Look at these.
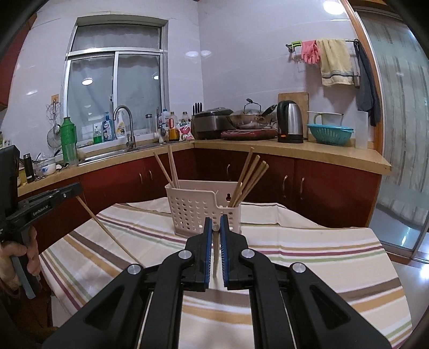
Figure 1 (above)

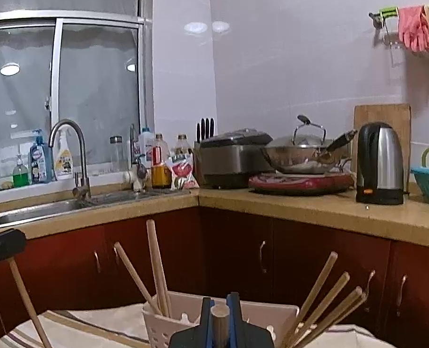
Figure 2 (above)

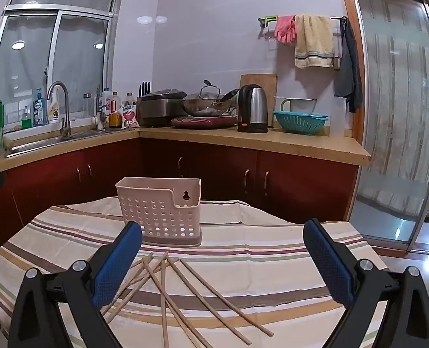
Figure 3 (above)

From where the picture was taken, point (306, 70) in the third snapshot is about 1002 millimeters away.
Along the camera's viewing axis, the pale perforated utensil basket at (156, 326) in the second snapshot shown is 302 millimeters out.
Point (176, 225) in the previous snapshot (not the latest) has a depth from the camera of 1022 millimeters.
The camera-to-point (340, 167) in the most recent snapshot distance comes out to 575 millimeters.
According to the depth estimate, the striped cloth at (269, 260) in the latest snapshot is 380 millimeters from the camera.
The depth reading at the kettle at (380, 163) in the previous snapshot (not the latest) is 685 millimeters.
